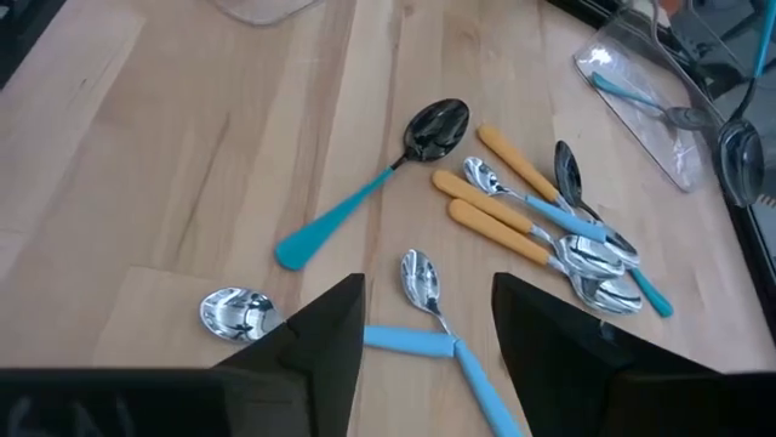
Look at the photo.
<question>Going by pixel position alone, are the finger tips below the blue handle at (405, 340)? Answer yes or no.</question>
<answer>No.</answer>
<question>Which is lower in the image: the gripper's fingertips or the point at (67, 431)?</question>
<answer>The point at (67, 431).</answer>
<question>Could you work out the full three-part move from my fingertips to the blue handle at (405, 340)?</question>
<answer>Left 0.1 cm; down 10.4 cm; forward 11.1 cm.</answer>
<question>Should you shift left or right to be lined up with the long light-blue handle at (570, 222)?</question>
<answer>Right.</answer>
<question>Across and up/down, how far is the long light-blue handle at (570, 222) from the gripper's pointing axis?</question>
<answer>Right 15.4 cm; down 7.1 cm.</answer>
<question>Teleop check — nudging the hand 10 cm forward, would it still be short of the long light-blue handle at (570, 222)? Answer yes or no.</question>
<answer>Yes.</answer>
